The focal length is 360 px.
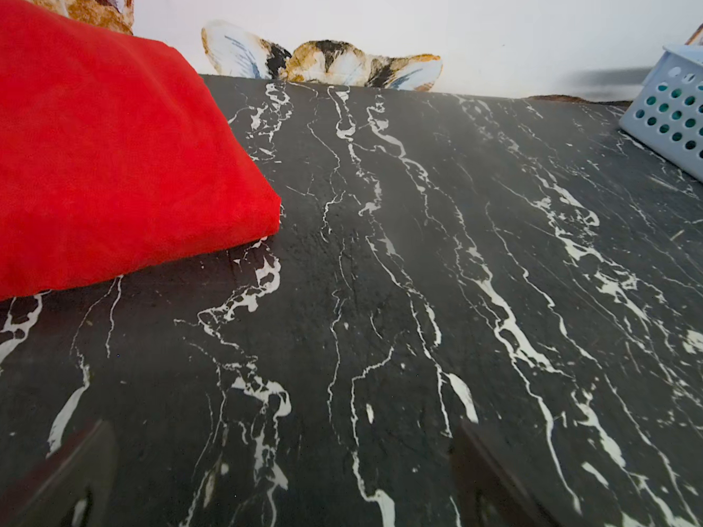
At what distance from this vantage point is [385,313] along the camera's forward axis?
8.93 inches

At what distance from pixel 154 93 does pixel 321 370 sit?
194 millimetres

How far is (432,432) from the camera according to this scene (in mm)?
191

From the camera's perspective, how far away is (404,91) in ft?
1.411

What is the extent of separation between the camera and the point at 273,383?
18.1 cm

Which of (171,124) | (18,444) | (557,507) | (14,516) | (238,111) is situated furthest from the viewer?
(238,111)

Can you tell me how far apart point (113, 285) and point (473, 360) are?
212mm

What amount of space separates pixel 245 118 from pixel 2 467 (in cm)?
29.0

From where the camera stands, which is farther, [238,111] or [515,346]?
[238,111]

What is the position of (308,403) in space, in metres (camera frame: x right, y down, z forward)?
(-0.023, 0.065, 0.180)

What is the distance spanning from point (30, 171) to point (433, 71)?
43.5 cm

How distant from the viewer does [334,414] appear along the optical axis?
0.181m

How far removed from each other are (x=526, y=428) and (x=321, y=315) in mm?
117

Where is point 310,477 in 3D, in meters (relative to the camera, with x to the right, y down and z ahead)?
(-0.020, 0.088, 0.161)

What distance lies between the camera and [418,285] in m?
0.248

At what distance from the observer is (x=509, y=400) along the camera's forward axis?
21.5 centimetres

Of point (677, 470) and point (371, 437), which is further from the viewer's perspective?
point (677, 470)

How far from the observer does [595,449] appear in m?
0.211

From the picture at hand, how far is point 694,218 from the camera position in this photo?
38.8 cm

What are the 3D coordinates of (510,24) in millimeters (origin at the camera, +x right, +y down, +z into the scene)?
(179, -260, 437)

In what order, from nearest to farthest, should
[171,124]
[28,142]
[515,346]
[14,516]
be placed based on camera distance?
[14,516] → [28,142] → [171,124] → [515,346]

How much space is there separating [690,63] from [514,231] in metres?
0.290
